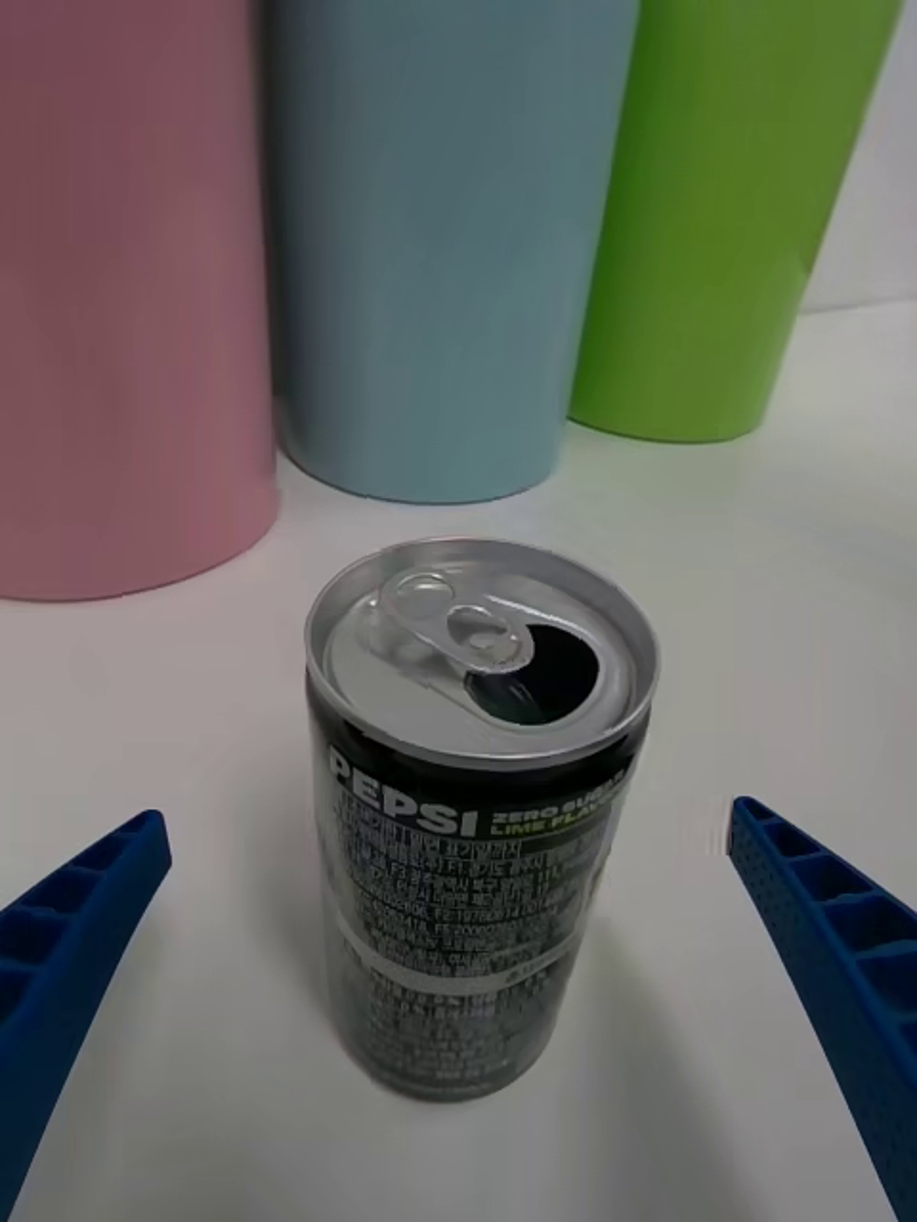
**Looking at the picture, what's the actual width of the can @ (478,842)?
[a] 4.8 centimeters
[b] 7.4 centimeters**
a

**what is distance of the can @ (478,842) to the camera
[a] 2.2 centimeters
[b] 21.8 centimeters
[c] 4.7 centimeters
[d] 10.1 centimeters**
d

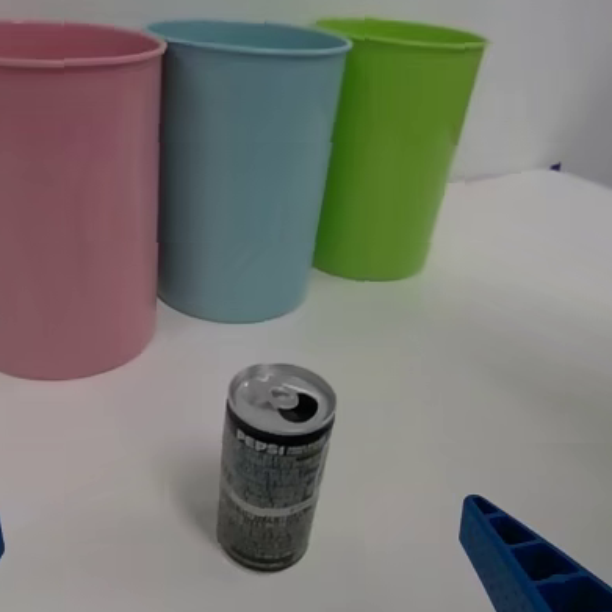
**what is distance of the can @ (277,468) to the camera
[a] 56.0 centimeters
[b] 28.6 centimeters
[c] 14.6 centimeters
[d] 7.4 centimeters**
b

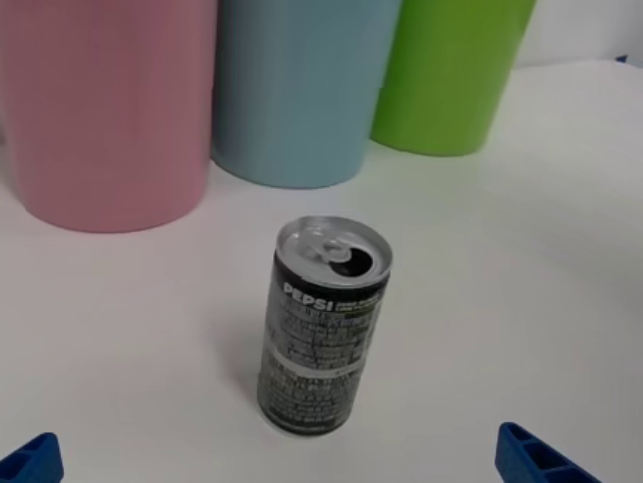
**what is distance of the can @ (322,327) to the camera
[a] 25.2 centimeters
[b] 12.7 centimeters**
a

